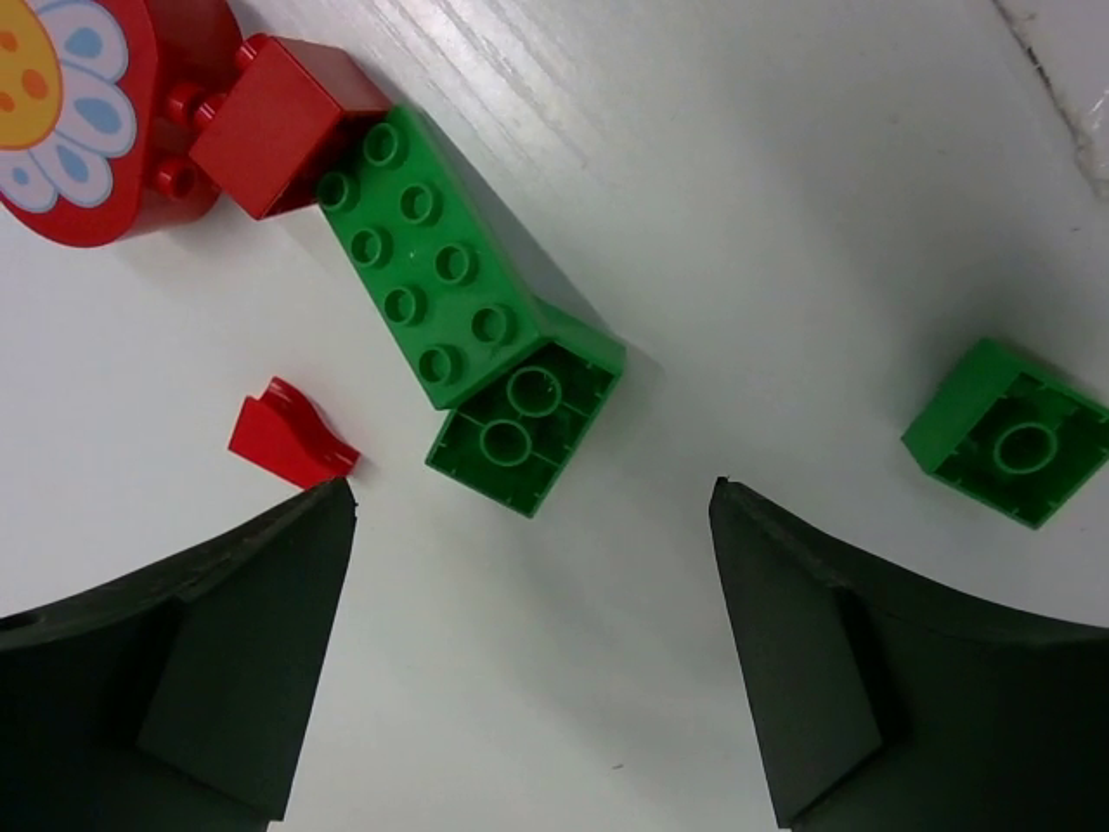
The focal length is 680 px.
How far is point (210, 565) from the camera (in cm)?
9.7
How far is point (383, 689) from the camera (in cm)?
24.2
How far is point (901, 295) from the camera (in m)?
0.16
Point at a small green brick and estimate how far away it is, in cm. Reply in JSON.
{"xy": [1007, 432], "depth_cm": 15.2}
